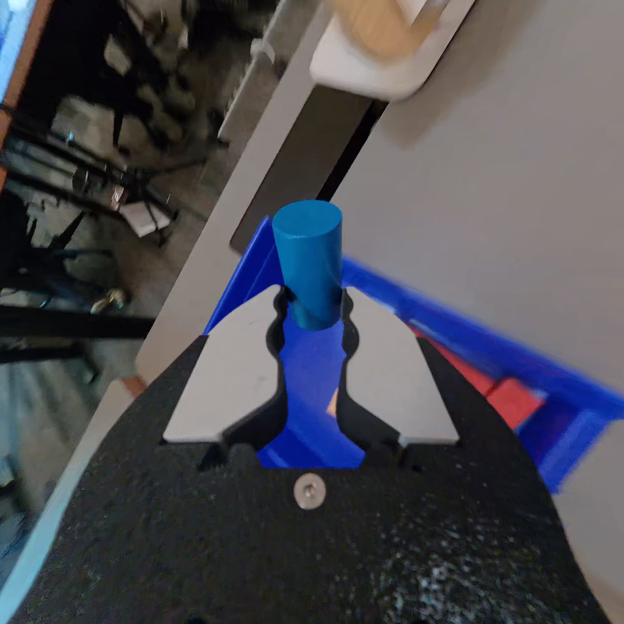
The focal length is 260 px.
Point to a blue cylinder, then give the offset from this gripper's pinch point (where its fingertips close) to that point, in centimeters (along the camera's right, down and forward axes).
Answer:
(308, 256), offset (-0.1, -1.2, -3.6)

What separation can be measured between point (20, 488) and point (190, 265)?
3.009 metres

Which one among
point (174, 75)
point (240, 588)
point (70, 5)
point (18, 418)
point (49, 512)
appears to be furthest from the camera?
point (18, 418)

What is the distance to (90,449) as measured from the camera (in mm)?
453

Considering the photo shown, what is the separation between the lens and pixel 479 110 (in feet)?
0.871

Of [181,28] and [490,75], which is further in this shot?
[181,28]

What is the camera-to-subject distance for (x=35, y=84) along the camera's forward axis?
2.966 ft

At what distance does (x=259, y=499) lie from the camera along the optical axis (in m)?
0.048

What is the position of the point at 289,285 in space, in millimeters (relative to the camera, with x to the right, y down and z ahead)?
(-10, -13, 123)

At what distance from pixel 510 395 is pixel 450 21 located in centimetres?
38.4

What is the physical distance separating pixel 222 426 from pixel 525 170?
0.328 m

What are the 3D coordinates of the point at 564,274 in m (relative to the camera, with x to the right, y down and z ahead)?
(0.218, -0.032, 0.226)

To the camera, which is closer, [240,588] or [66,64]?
[240,588]

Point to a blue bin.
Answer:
[473,341]

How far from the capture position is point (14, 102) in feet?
2.776

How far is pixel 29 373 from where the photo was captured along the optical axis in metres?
2.181

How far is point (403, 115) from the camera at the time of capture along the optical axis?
29.8cm

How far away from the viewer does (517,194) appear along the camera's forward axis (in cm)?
24.6

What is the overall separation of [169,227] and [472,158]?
172.3cm
